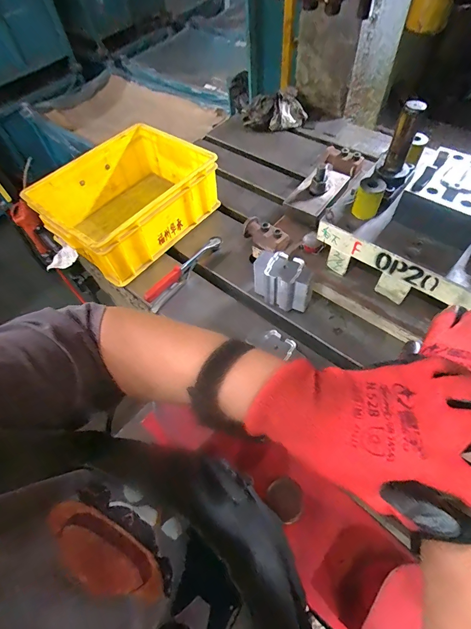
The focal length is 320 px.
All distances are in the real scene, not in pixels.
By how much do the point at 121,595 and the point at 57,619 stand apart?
30mm

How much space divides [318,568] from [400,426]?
0.415 metres

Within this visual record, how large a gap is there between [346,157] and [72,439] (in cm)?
81.9

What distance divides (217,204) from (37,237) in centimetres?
51.7

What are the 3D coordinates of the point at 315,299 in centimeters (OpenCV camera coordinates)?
(15.2, -2.9, 61.5)

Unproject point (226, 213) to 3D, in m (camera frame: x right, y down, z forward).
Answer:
(-0.021, -0.245, 0.788)

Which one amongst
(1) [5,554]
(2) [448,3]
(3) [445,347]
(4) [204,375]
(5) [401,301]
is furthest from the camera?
(5) [401,301]

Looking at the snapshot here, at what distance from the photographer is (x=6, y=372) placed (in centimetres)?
24.1

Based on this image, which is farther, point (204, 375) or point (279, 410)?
point (204, 375)

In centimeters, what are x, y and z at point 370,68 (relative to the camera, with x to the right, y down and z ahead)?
(42.9, -77.7, 102.7)

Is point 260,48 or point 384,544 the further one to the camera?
point 260,48

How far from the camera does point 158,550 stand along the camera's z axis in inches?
7.69

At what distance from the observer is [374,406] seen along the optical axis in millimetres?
204

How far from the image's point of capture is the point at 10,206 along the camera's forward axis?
83.3cm

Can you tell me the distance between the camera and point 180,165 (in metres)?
0.794

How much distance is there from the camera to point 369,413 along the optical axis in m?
0.201

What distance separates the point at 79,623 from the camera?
0.482 feet

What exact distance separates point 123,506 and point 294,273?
44.2 centimetres

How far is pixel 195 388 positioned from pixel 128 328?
0.297 feet

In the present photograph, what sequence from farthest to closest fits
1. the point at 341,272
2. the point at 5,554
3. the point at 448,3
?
the point at 341,272, the point at 448,3, the point at 5,554

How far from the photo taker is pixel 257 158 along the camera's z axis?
0.863 metres

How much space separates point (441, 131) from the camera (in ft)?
5.017

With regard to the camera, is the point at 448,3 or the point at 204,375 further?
the point at 448,3
